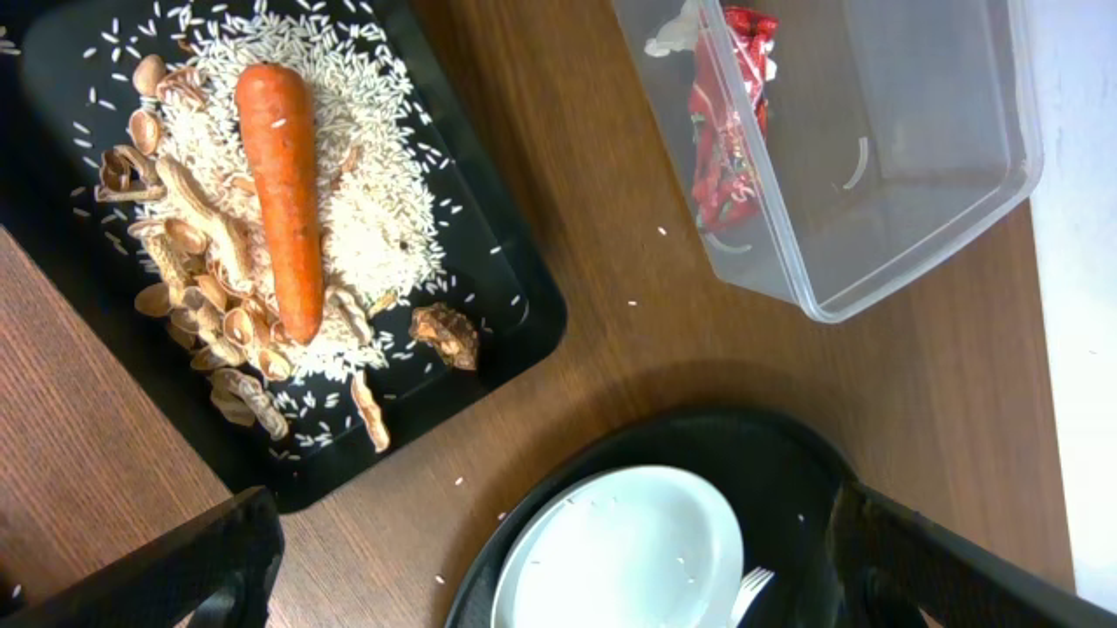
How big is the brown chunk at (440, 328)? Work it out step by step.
Physical size ≈ 4.2 cm
Endpoints: (415, 309), (476, 356)
Apparent size = √((476 - 415)² + (356 - 309)²) = 77 px
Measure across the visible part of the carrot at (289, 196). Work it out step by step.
Physical size ≈ 12.8 cm
Endpoints: (268, 64), (312, 338)
Apparent size = √((312 - 268)² + (338 - 64)²) = 278 px
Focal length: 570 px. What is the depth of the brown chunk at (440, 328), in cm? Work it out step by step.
Depth = focal length × physical size / apparent size = 570 × 4.2 / 77 = 31.1 cm
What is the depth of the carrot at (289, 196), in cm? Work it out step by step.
Depth = focal length × physical size / apparent size = 570 × 12.8 / 278 = 26.2 cm
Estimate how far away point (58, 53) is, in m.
0.242
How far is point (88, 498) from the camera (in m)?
0.278
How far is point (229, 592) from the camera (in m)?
0.082
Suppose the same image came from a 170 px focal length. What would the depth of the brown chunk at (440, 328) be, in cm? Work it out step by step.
Depth = focal length × physical size / apparent size = 170 × 4.2 / 77 = 9.3 cm
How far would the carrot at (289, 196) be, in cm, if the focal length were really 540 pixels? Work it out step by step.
Depth = focal length × physical size / apparent size = 540 × 12.8 / 278 = 24.9 cm
